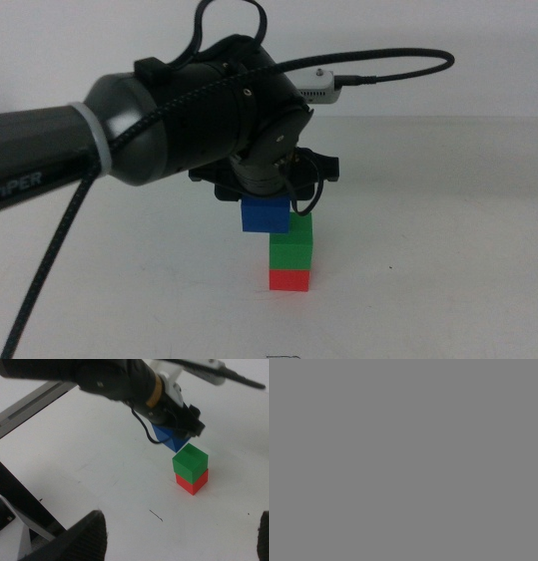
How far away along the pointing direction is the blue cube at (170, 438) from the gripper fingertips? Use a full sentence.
Along where the gripper points, the separation between its tips and the blue cube at (170, 438) is 11.6 inches.

